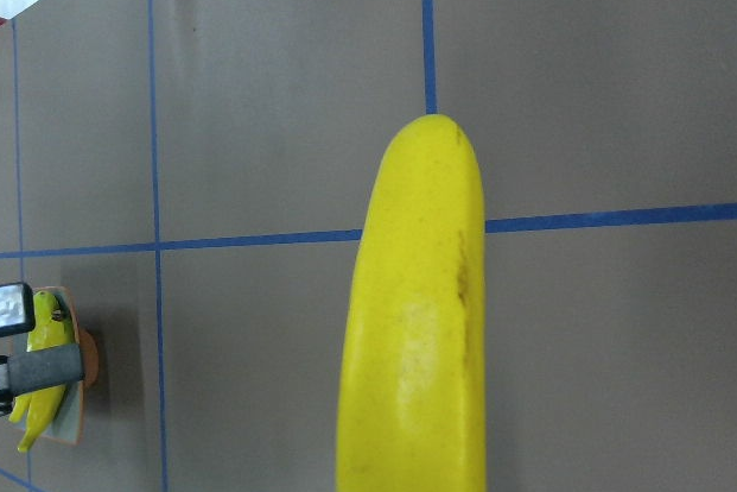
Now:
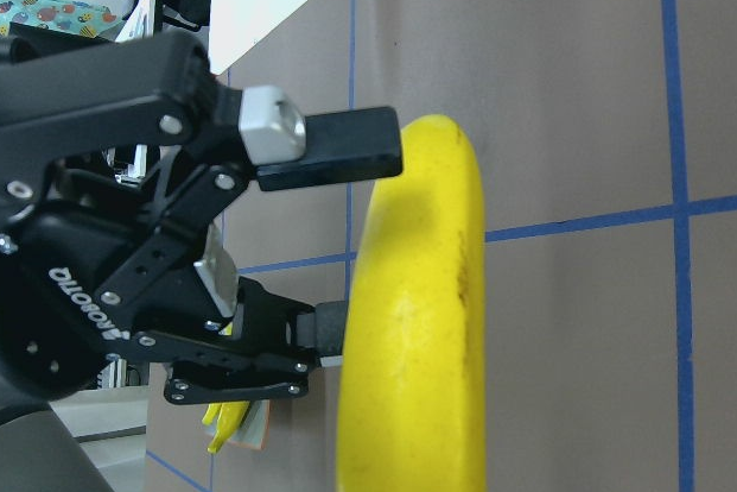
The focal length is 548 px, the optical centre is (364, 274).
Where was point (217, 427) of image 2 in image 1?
[27, 424]
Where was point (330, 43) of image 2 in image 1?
[127, 15]
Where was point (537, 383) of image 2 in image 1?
[331, 373]
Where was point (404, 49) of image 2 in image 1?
[203, 37]
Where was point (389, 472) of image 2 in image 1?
moved
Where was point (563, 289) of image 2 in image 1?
[350, 290]
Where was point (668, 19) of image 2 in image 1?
[429, 56]
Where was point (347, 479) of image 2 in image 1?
moved
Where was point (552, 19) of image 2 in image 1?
[337, 36]
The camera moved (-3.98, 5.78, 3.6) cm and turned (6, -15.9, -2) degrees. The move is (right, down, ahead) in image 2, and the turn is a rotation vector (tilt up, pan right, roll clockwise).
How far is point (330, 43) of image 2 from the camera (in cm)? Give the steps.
In image 1: (127, 15)
Lens distortion: small
Corrected for the turn = (127, 15) rotated by (-6, 15.9, 2) degrees = (305, 93)
Parallax in y = 93 − 43 = 50 px
Pixels from centre = 93 − 274 = -181 px
Depth = (focal length × move down − pixels from centre × move ahead) / parallax = (548 × 5.78 − (-181) × 3.6) / 50 = (3167.44 − (-651.6)) / 50 = 3819.04 / 50 = 76.4 cm
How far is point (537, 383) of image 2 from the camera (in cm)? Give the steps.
In image 1: (331, 373)
Lens distortion: small
Corrected for the turn = (331, 373) rotated by (-6, 15.9, 2) degrees = (482, 438)
Parallax in x = 482 − 537 = -55 px
Pixels from centre = 482 − 364 = 118 px
Depth = (focal length × move right − pixels from centre × move ahead) / parallax = (548 × (-3.98) − 118 × 3.6) / (-55) = (-2181.04 − 424.8) / (-55) = -2605.84 / (-55) = 47.4 cm
